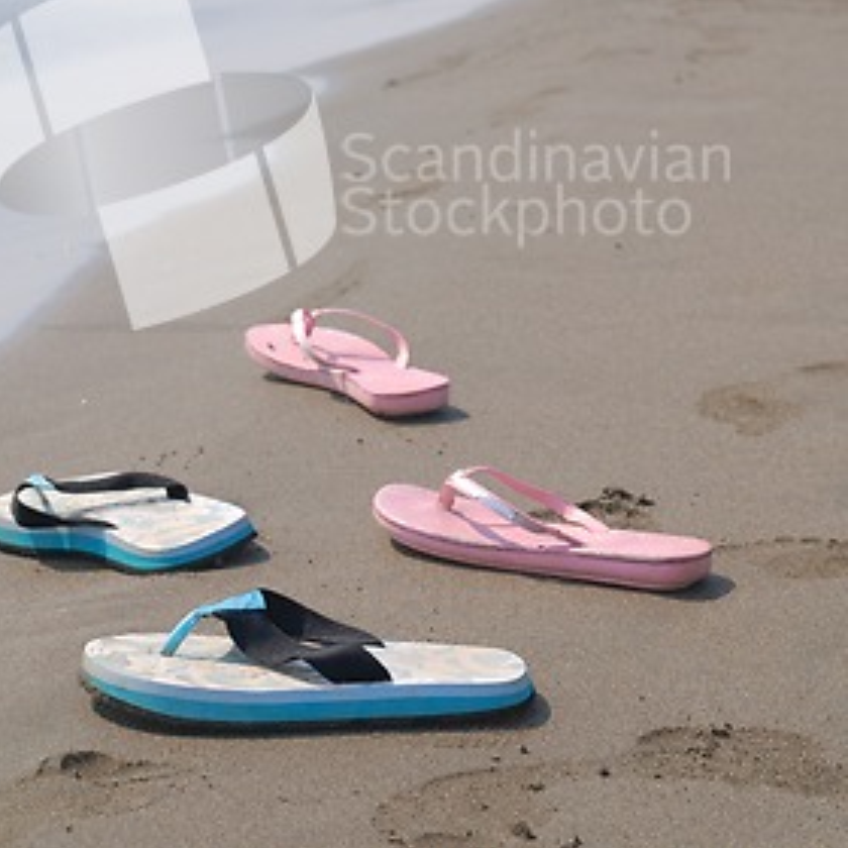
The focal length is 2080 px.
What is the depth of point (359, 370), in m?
3.500
